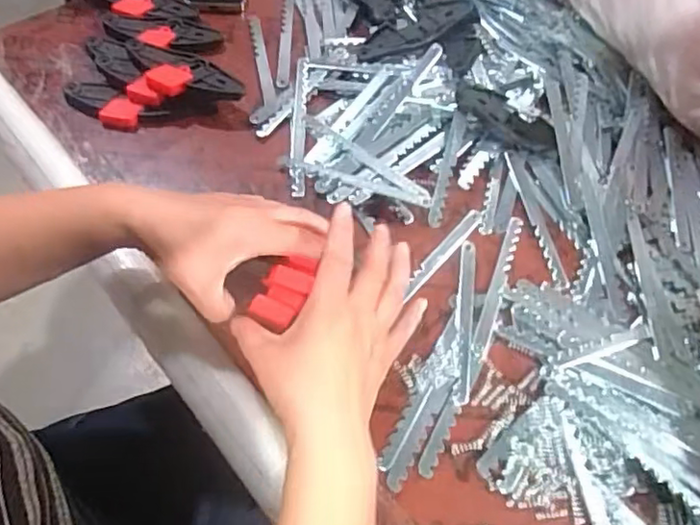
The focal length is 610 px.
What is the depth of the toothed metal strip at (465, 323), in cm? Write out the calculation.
Endpoints: (467, 241), (462, 405)
Physical size ≈ 13.5 cm
Apparent size = √((467 − 462)² + (405 − 241)²) = 164 px
Depth = focal length × physical size ÷ apparent size = 610 × 13.5 ÷ 164 = 50.2 cm
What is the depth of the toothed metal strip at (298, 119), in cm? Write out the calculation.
Endpoints: (300, 58), (296, 198)
Physical size ≈ 13.6 cm
Apparent size = √((300 − 296)² + (198 − 58)²) = 140 px
Depth = focal length × physical size ÷ apparent size = 610 × 13.6 ÷ 140 = 59.3 cm
